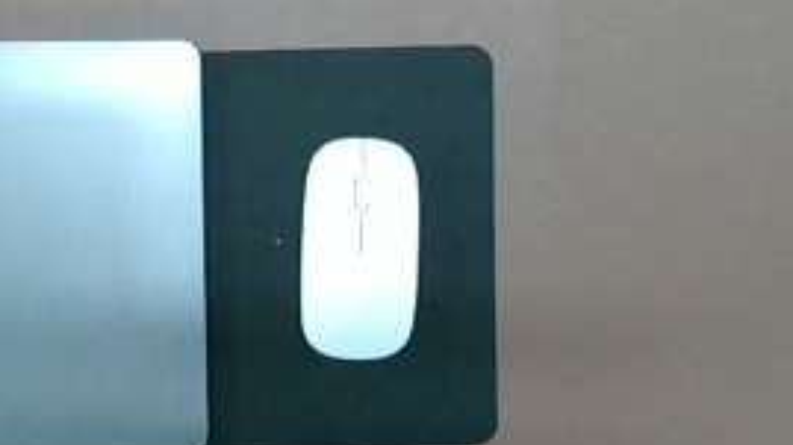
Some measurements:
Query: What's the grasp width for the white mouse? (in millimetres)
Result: 59 mm
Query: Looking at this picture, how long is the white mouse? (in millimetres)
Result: 112 mm
